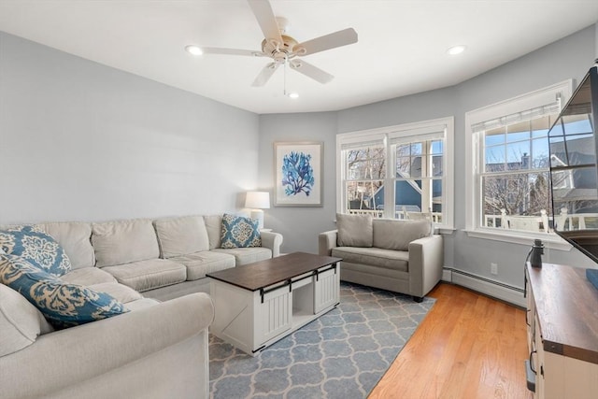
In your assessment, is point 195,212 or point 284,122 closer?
point 195,212

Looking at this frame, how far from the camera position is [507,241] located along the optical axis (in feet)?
9.99

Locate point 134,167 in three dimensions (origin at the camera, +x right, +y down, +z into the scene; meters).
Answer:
(-1.96, -0.38, 3.33)

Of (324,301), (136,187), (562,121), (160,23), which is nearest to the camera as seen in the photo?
(562,121)

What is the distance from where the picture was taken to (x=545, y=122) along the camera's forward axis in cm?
280

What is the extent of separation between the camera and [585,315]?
3.74ft

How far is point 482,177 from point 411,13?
216 cm

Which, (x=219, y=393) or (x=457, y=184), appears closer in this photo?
(x=219, y=393)

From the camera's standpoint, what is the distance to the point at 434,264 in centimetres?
334

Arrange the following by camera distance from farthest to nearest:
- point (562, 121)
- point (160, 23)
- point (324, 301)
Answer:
1. point (324, 301)
2. point (160, 23)
3. point (562, 121)

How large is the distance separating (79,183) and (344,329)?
9.81 feet

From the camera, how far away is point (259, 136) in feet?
16.2

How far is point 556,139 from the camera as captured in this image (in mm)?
1757

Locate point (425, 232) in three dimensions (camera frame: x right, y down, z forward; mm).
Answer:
(1592, 411, 3525)

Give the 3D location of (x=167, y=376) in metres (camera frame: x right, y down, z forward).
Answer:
(-0.58, 0.79, 1.25)

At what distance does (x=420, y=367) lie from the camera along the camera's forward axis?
193 centimetres

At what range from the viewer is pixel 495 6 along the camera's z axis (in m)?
2.06

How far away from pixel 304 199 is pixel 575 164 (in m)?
3.60

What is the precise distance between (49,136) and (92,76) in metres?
0.79

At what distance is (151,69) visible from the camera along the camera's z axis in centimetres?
318

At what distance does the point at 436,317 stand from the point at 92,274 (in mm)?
3125

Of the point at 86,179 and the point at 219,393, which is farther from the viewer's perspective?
the point at 86,179

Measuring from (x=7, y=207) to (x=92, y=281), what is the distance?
3.70 ft
